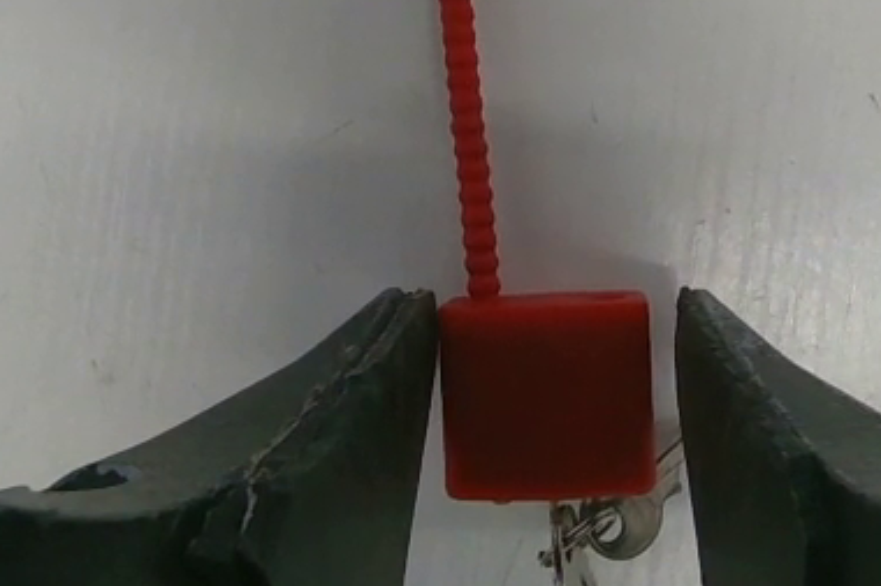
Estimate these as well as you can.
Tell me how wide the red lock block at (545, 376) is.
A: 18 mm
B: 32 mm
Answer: B
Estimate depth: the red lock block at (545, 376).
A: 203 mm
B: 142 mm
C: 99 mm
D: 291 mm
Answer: B
